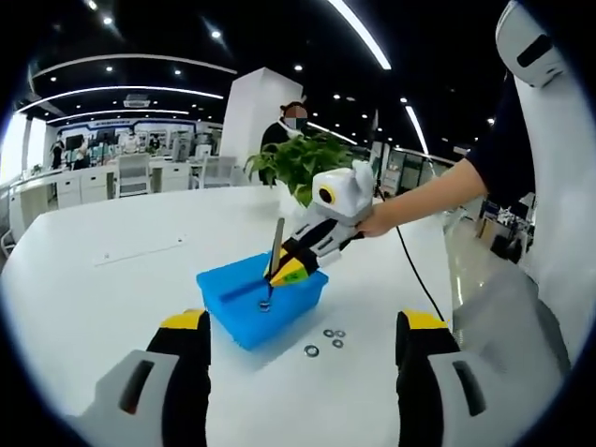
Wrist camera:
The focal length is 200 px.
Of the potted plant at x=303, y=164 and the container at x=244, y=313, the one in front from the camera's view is the container.
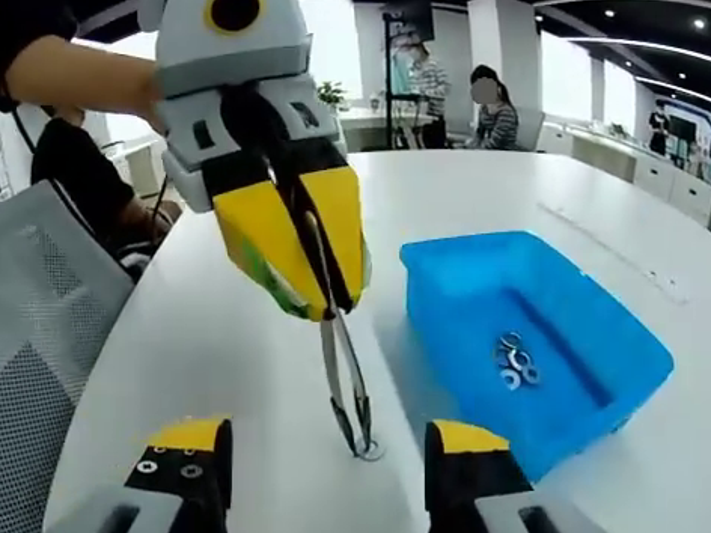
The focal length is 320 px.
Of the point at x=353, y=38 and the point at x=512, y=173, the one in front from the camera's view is the point at x=512, y=173.
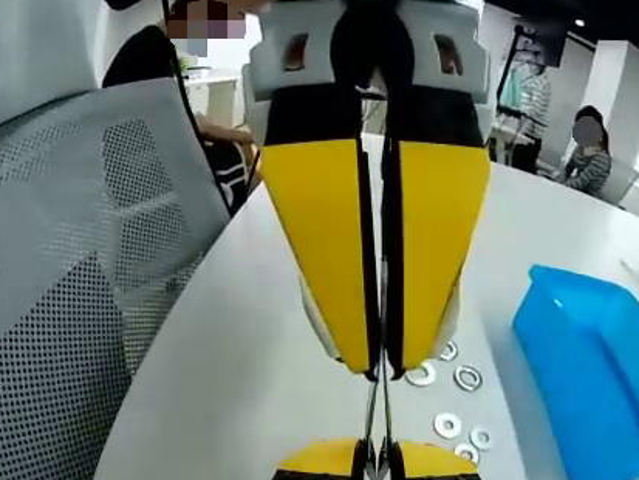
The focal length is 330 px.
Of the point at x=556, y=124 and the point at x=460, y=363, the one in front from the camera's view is the point at x=460, y=363.
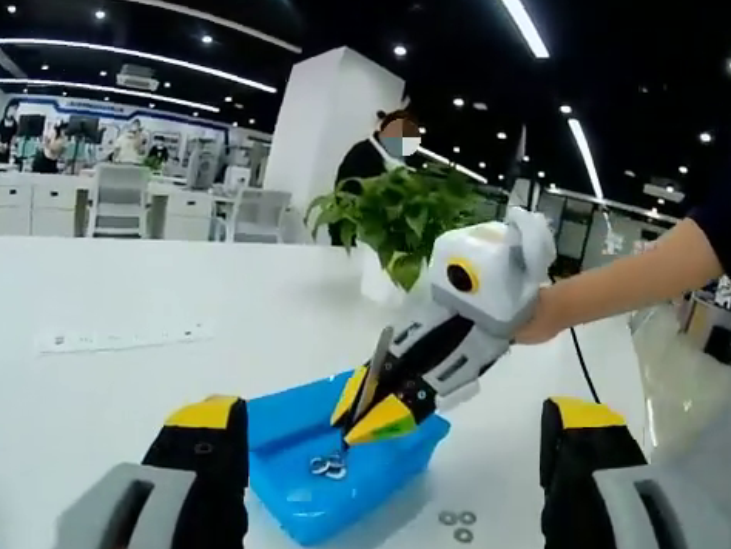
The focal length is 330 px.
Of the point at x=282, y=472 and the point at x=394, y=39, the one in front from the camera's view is the point at x=282, y=472.
